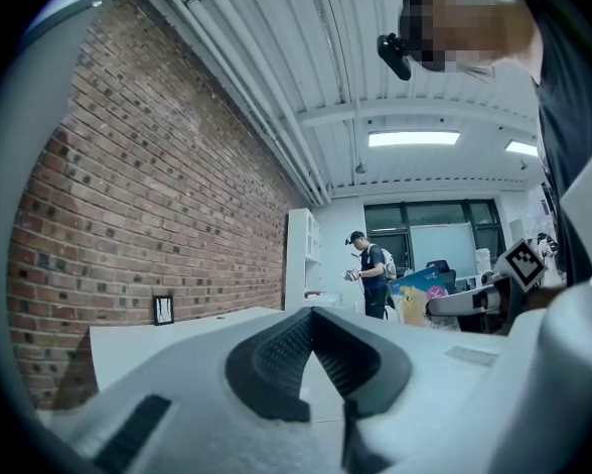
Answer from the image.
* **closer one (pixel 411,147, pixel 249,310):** pixel 249,310
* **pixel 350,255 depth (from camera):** 2.77 meters
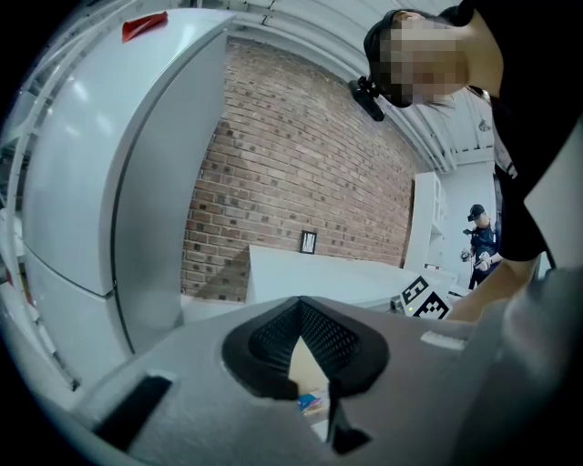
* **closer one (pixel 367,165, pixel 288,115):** pixel 288,115
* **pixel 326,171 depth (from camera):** 0.96 meters
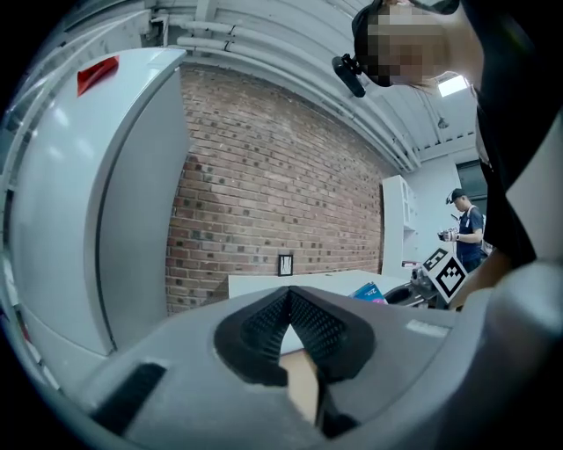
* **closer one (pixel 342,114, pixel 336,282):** pixel 336,282
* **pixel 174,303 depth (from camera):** 0.58 meters
